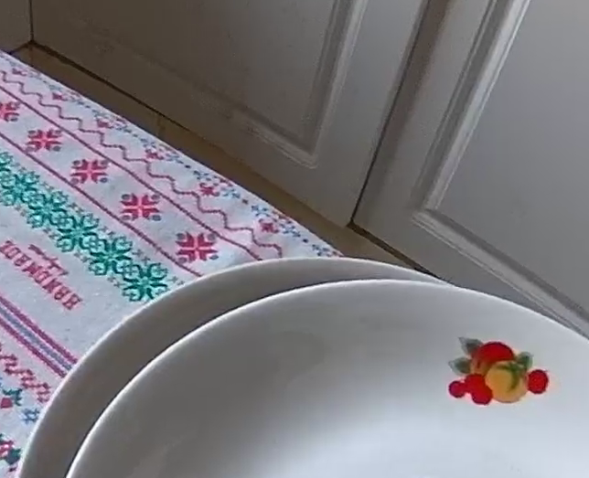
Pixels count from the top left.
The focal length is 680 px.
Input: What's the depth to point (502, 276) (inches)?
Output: ~32.5 in
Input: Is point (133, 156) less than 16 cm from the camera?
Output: No
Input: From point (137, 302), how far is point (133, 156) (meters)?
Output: ~0.073 m
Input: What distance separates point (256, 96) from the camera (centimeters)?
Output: ~88.1 cm
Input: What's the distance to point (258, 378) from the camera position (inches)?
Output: ~6.6 in
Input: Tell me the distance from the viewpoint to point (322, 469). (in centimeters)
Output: ~16.5 cm
